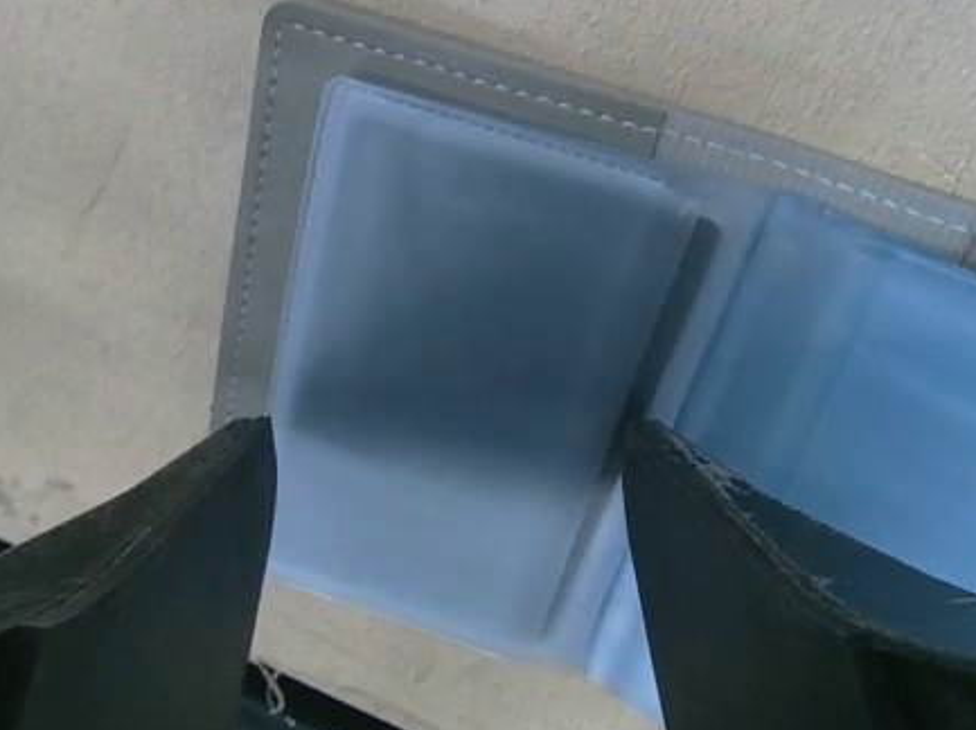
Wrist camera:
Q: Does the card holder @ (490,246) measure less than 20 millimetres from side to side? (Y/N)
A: N
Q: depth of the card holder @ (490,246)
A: 139 millimetres
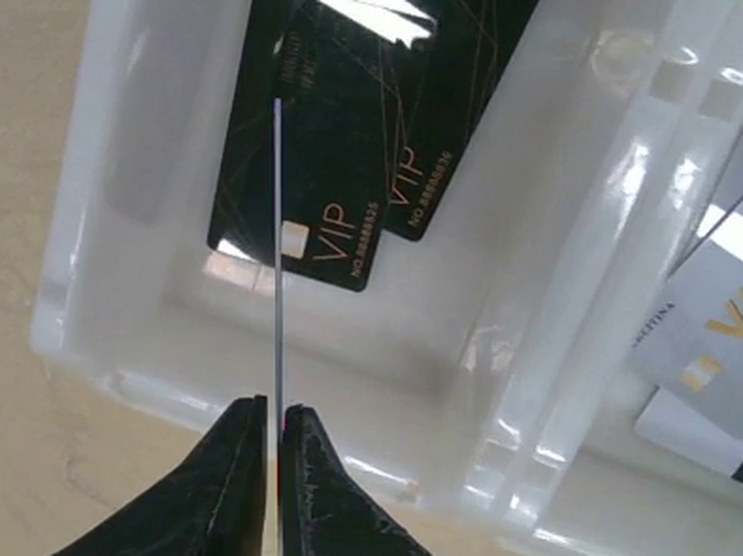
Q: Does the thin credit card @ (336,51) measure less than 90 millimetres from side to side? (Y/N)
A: Y
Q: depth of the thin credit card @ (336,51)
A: 233 millimetres
